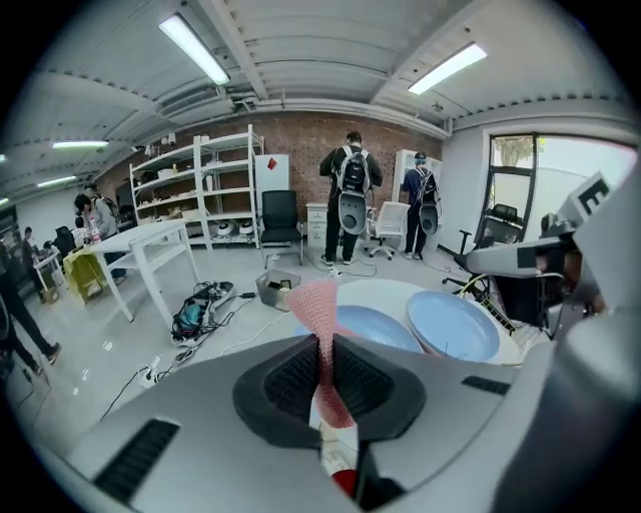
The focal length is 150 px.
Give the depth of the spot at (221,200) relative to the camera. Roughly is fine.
2.6 metres
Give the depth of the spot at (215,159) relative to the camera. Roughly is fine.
2.2 metres
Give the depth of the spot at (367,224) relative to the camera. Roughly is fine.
2.4 metres
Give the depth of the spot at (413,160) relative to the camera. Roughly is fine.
2.3 metres
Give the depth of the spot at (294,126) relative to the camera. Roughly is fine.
2.2 metres
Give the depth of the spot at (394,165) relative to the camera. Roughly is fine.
2.6 metres
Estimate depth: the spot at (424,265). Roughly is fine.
2.2 metres
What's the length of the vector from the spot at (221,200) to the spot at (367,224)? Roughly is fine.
2.8 metres
